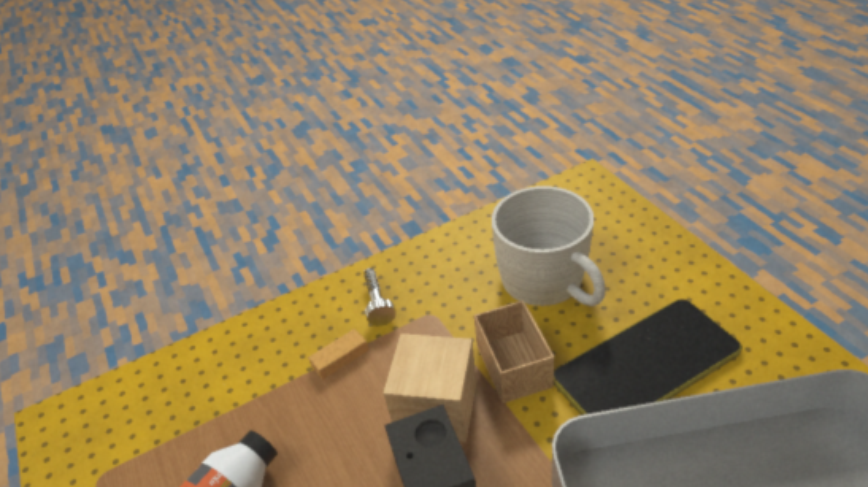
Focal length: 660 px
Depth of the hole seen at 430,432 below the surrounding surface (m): 0.006
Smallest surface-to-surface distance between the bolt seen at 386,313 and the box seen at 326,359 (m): 0.014
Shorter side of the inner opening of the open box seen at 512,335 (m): 0.043
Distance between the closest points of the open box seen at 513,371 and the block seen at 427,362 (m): 0.013
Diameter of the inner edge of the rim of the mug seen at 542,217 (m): 0.085
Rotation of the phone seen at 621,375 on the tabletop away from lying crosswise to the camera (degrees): 30
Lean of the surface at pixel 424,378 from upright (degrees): 90
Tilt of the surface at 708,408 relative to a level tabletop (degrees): 90
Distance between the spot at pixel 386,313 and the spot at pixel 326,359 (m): 0.072
